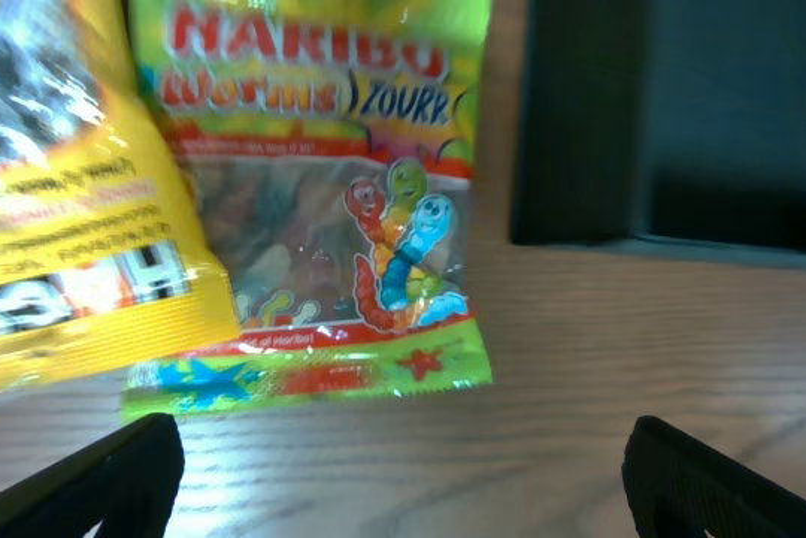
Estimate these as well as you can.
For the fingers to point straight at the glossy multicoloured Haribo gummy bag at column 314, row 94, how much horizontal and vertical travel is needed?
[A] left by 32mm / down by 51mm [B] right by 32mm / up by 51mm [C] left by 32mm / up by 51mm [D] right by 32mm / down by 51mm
[C] left by 32mm / up by 51mm
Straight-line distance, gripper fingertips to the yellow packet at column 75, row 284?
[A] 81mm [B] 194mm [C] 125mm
[C] 125mm
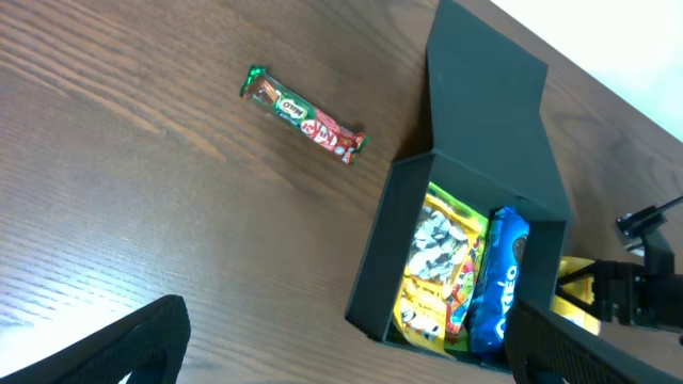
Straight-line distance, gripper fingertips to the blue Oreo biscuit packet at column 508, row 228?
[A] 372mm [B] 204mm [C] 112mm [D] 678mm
[A] 372mm
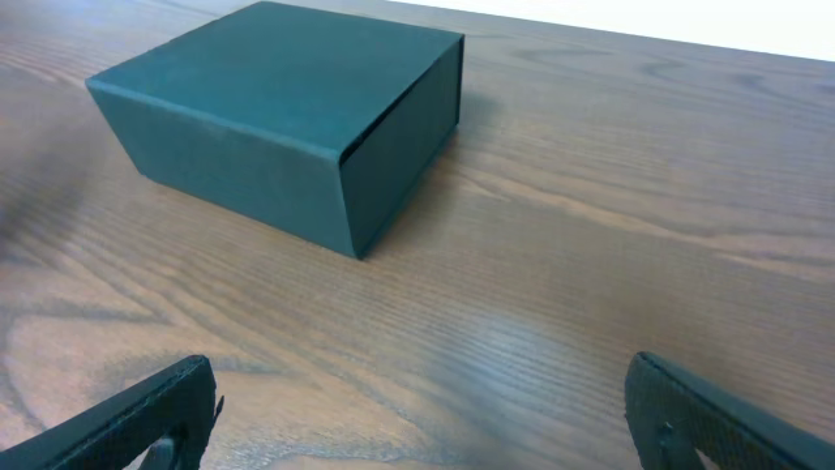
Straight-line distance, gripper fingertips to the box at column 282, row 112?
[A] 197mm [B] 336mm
[A] 197mm
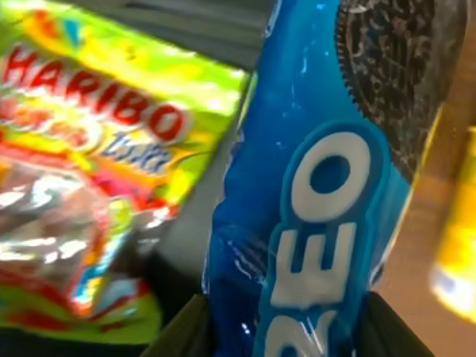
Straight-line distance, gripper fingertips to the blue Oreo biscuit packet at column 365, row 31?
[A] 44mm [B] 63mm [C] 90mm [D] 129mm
[B] 63mm
